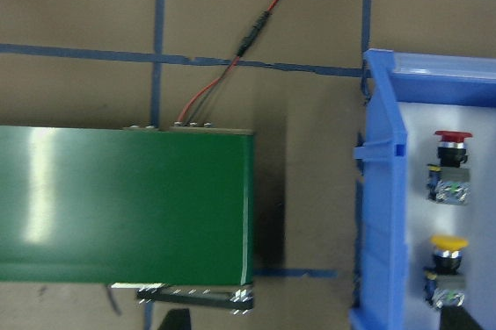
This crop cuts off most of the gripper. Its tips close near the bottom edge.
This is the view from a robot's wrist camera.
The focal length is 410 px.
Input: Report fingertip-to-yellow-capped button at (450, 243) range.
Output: About 12.3 inches.
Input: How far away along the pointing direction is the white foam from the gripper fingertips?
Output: About 11.8 inches.
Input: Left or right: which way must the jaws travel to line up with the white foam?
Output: Right.
